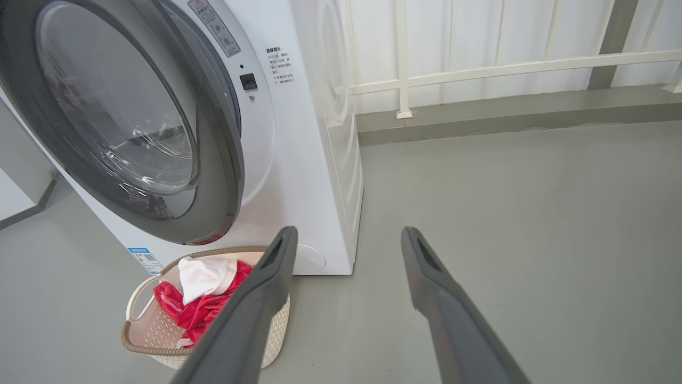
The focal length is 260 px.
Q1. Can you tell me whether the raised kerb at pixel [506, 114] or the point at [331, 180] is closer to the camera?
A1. point at [331, 180]

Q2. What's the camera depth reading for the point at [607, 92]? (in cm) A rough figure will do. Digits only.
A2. 118

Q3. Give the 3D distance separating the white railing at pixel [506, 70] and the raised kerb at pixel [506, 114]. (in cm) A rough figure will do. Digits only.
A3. 20

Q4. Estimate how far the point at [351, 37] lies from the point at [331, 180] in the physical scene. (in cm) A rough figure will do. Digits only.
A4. 100

